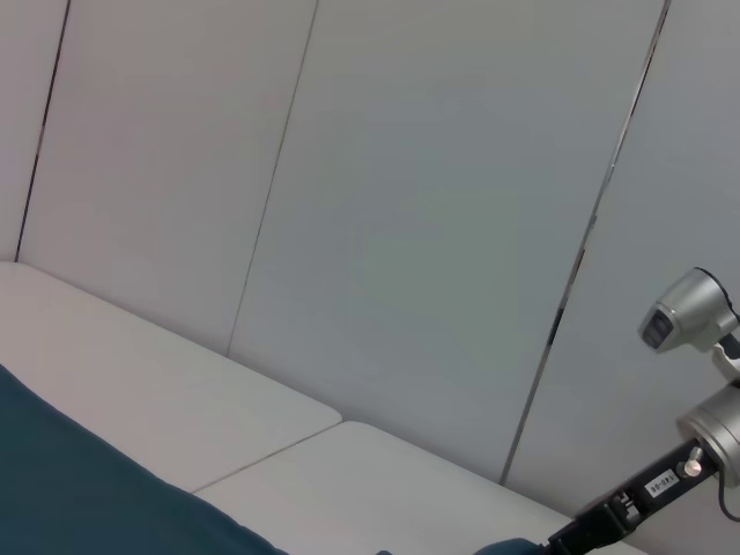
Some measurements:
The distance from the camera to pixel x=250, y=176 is 91.0 cm.
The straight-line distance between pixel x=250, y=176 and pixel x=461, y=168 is 28.2 cm.
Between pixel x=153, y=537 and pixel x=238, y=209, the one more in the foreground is pixel x=153, y=537.
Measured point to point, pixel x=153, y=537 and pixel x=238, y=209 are 50.1 cm apart.
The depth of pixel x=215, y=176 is 93.2 cm.
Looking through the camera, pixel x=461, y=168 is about 79.4 cm away.
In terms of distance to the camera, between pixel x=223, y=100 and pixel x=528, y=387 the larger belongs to pixel x=223, y=100.
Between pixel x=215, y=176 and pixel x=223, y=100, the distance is 9.9 cm.
